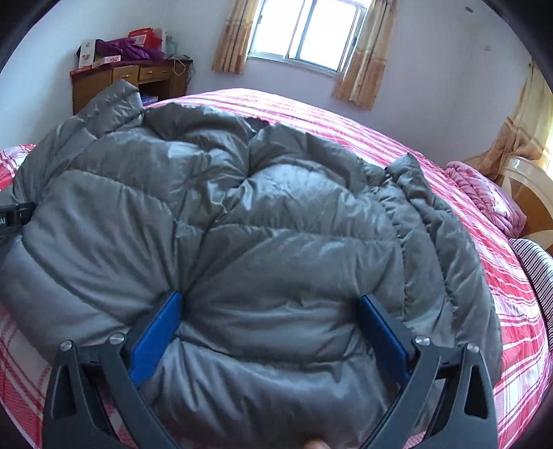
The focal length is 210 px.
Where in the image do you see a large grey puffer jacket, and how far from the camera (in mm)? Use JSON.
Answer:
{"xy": [259, 214], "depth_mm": 112}

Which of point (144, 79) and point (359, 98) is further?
point (359, 98)

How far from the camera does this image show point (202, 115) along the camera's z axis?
0.159 meters

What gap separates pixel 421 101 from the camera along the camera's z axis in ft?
4.539

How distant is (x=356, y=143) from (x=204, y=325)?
61.5 cm

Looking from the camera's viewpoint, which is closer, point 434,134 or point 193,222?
point 193,222

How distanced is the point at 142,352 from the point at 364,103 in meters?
2.168

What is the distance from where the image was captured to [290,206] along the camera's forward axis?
116mm

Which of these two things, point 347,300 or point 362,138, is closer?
point 347,300

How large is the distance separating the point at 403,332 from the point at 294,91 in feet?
7.219

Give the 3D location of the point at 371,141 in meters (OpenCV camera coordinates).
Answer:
(0.381, -0.356, 0.680)

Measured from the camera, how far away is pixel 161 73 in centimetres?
126.9

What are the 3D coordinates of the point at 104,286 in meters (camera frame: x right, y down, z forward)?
(-0.087, 0.026, 0.084)

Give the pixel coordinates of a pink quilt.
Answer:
[480, 193]

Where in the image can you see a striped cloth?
(532, 262)

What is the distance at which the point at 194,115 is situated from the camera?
158 mm

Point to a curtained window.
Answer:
(307, 31)

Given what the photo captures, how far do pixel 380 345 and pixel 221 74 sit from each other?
2399 millimetres

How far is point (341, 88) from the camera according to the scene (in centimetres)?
155.8

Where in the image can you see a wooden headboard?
(528, 193)

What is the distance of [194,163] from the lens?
127mm

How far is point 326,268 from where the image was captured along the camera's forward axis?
0.104 meters
